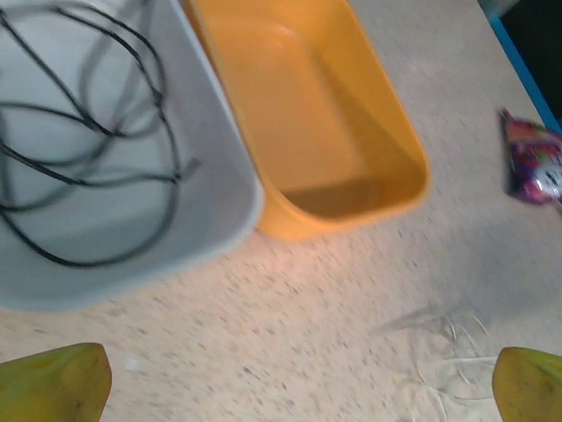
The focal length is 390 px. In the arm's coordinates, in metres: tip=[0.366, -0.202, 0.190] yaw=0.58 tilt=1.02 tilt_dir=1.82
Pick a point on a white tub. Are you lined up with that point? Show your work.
White tub: pixel (224, 202)
Where the gripper would land if lowered vertically: (166, 397)
Error right in the image ≈ 0.014 m
Error up in the image ≈ 0.121 m
Image right, in the arm's axes = (cos(yaw), sin(yaw)) = (cos(0.58), sin(0.58)) = (0.836, 0.548)
Image up, in the arm's axes = (-sin(yaw), cos(yaw)) = (-0.548, 0.836)
Move = error right * image right + error up * image up = 0.014 * (0.836, 0.548) + 0.121 * (-0.548, 0.836) = (-0.055, 0.109) m
New position = tip + move = (0.366, -0.202) + (-0.055, 0.109) = (0.311, -0.093) m
Length of the move = sqrt((-0.055)^2 + 0.109^2) = 0.122 m
Lined up (within 0.02 m)? 0.122 >= 0.02, so no
